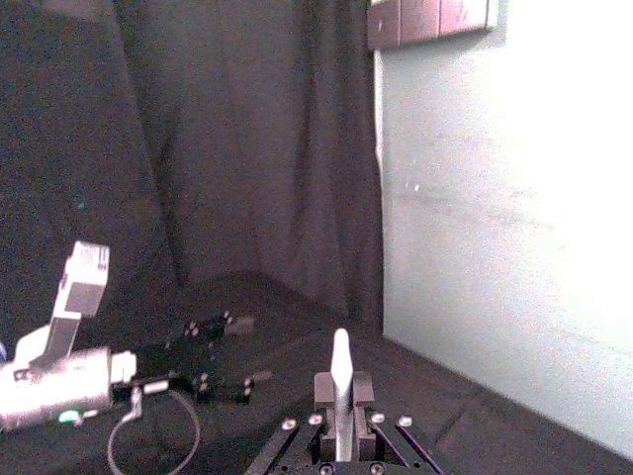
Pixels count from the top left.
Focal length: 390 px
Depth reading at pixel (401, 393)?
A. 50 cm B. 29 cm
A
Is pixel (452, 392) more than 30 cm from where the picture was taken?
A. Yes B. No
A
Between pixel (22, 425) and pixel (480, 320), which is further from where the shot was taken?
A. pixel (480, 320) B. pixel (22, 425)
A
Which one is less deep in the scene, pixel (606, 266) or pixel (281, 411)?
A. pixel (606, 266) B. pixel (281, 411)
B
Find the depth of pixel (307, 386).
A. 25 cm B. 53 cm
B
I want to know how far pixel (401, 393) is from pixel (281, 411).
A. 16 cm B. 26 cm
A
